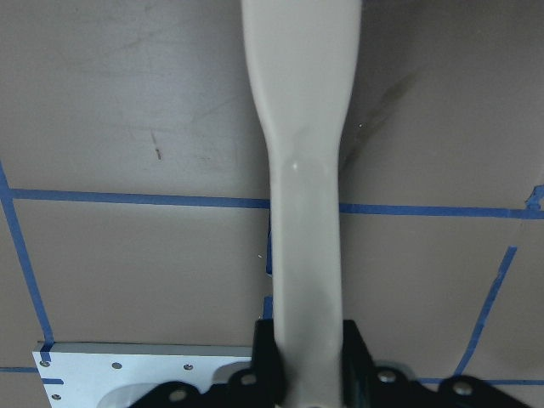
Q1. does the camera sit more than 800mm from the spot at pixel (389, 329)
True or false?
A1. false

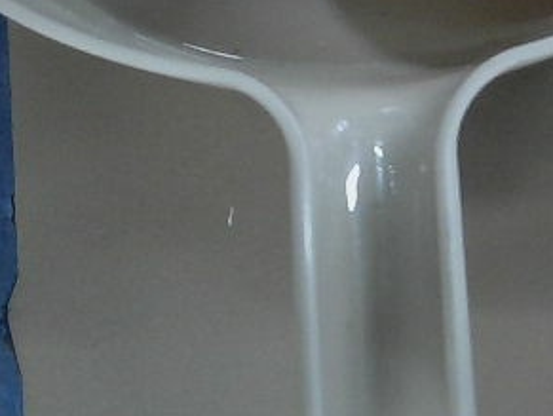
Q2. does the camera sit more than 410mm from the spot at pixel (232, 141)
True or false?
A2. false

